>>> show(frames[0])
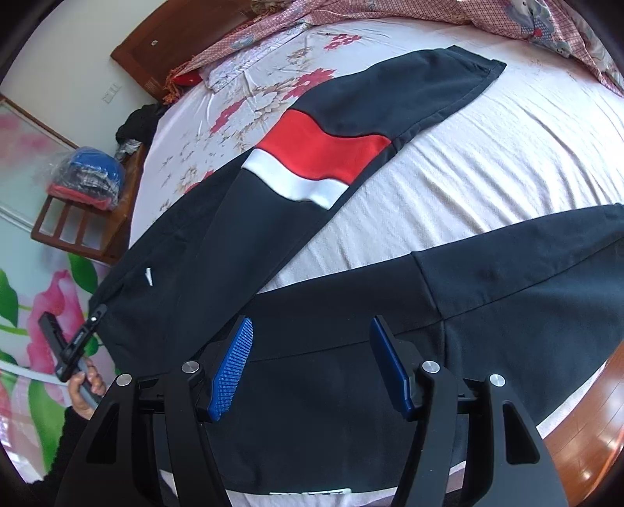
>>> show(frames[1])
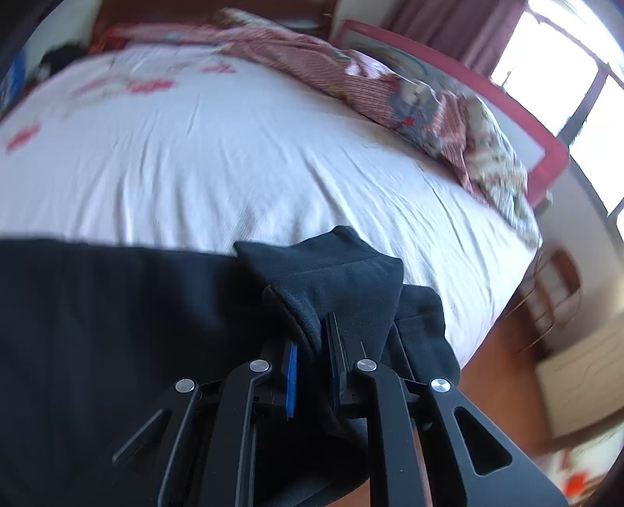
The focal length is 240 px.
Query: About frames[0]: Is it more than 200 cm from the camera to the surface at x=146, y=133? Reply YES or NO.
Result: NO
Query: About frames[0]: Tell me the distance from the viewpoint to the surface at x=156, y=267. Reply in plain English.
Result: The surface at x=156, y=267 lies at roughly 32.6 cm from the camera.
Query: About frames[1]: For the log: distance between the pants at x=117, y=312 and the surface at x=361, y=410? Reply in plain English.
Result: The estimated distance from the surface at x=361, y=410 to the pants at x=117, y=312 is 14.5 cm.
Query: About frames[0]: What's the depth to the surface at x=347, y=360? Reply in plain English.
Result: The distance from the camera to the surface at x=347, y=360 is 19.0 cm.
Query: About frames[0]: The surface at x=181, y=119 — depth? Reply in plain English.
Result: Along the camera's viewing axis, the surface at x=181, y=119 is 70.0 cm out.
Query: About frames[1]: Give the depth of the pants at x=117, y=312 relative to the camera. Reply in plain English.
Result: The estimated depth of the pants at x=117, y=312 from the camera is 11.1 cm.
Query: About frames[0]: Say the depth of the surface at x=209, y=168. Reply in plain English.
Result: From where the picture was taken, the surface at x=209, y=168 is about 41.1 cm away.
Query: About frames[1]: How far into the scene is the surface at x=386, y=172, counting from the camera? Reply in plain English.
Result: The estimated depth of the surface at x=386, y=172 from the camera is 32.9 cm.
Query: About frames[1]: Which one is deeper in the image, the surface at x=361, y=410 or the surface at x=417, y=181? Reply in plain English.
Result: Of the two, the surface at x=417, y=181 and the surface at x=361, y=410, the farther is the surface at x=417, y=181.
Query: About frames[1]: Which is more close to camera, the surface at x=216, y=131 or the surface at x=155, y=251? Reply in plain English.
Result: Between the surface at x=216, y=131 and the surface at x=155, y=251, the one closer to the camera is the surface at x=155, y=251.
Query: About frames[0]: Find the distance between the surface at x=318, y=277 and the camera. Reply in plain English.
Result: The distance from the camera to the surface at x=318, y=277 is 22.7 cm.
